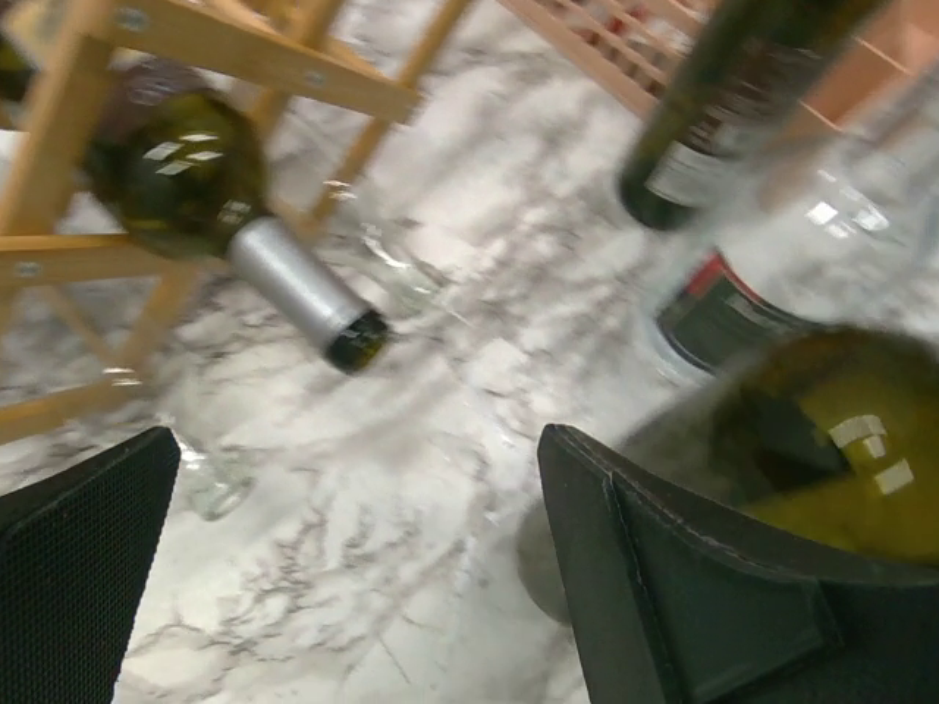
Query: Check the distance from my fingertips to the bottle at (768, 47). Use cm. No need to be exact. Format: JSON
Result: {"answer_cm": 32}
Query: How far across, left or right, is the wine rack at (258, 40) from the jaws, in cm? No need to be exact. Format: JSON Count right as positive.
Result: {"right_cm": -4}
Query: Give me the range from the camera to the wine rack at (258, 40). Use cm. No need to be exact. Format: JSON
Result: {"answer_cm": 25}
